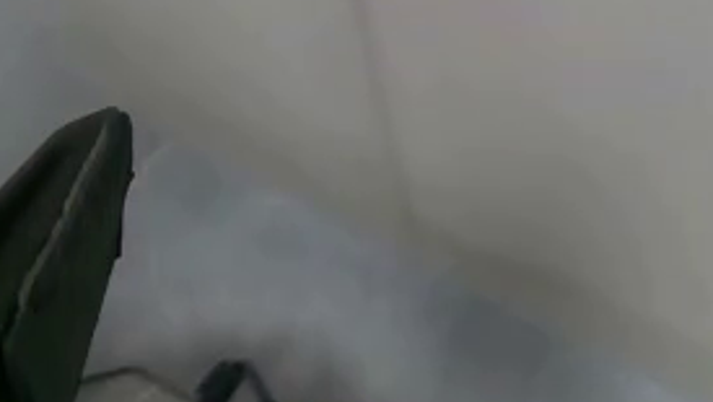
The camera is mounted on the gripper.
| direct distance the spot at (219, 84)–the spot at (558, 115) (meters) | 0.381 |
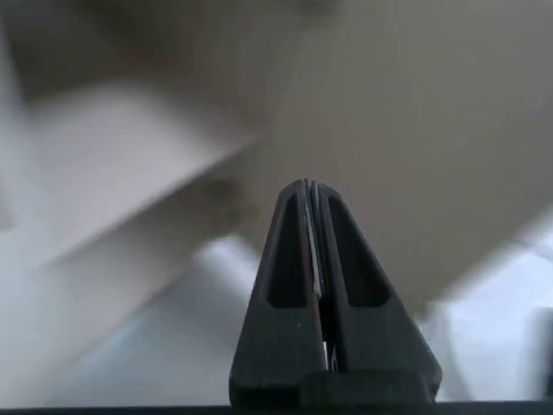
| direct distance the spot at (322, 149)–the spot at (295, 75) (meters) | 0.122 |
